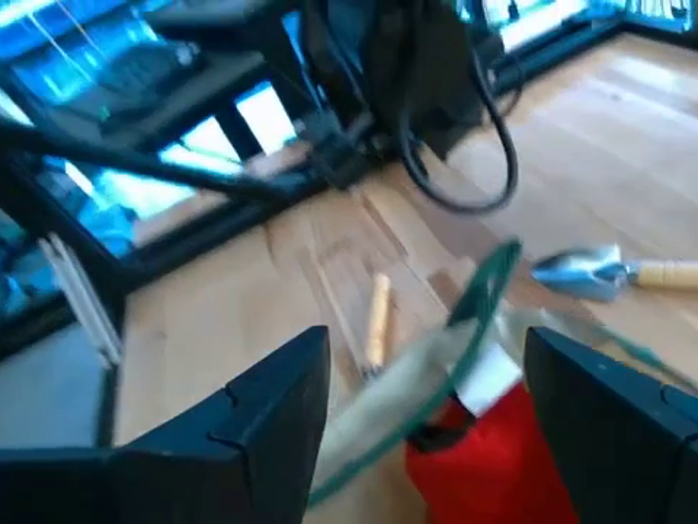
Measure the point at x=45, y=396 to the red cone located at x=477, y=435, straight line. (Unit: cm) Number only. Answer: 51
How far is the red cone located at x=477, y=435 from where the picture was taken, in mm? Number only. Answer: 187
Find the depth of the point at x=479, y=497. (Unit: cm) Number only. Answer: 19
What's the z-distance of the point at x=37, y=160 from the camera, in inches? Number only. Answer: 20
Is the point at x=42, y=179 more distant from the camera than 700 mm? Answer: no
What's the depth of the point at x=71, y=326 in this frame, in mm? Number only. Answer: 605
